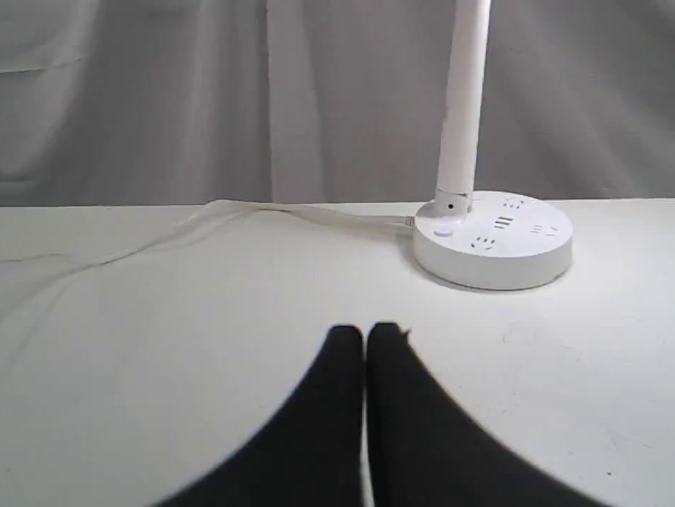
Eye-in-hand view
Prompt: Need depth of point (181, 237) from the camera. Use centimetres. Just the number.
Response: 65

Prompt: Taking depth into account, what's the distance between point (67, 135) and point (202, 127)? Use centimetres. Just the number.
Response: 32

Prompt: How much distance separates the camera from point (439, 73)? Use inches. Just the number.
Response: 53

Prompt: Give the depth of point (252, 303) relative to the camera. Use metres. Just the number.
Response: 0.54

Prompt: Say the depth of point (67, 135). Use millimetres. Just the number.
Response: 1482

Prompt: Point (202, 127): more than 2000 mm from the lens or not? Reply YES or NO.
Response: NO

